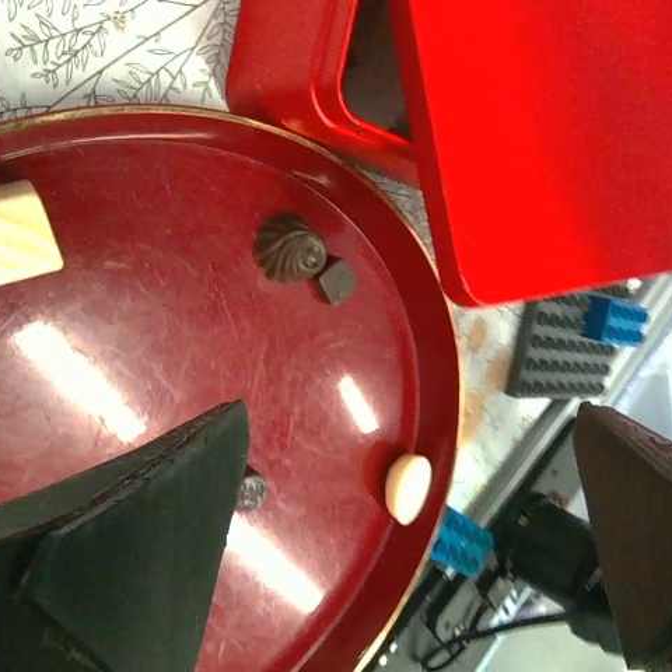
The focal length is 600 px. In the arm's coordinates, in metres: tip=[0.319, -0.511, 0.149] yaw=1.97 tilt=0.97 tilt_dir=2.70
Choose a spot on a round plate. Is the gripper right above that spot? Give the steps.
Round plate: pixel (95, 350)
Spot straight below the gripper: (176, 325)
Gap right in the picture ≈ -0.029 m
Gap up in the picture ≈ -0.003 m
Picture right, in the arm's axes = (cos(yaw), sin(yaw)) = (cos(1.97), sin(1.97)) = (-0.389, 0.921)
Picture up, in the arm's axes = (-sin(yaw), cos(yaw)) = (-0.921, -0.389)
Move = gap right × picture right + gap up × picture up = -0.029 × (-0.389, 0.921) + (-0.003) × (-0.921, -0.389) = (0.014, -0.026) m
Target = tip + move = (0.319, -0.511) + (0.014, -0.026) = (0.333, -0.537) m
Length of the move = √(0.014² + (-0.026)²) = 0.030 m
Lined up (within 0.02 m)? 0.030 ≥ 0.02, so no
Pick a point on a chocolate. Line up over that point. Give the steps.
Chocolate: pixel (290, 248)
Spot straight below the gripper: (176, 325)
Gap right in the picture ≈ 0.044 m
Gap up in the picture ≈ 0.027 m
Picture right, in the arm's axes = (cos(yaw), sin(yaw)) = (cos(1.97), sin(1.97)) = (-0.389, 0.921)
Picture up, in the arm's axes = (-sin(yaw), cos(yaw)) = (-0.921, -0.389)
Move = gap right × picture right + gap up × picture up = 0.044 × (-0.389, 0.921) + 0.027 × (-0.921, -0.389) = (-0.042, 0.030) m
Target = tip + move = (0.319, -0.511) + (-0.042, 0.030) = (0.277, -0.481) m
Length of the move = √((-0.042)² + 0.030²) = 0.052 m
Lined up to begin with (within 0.02 m)? 0.052 ≥ 0.02, so no
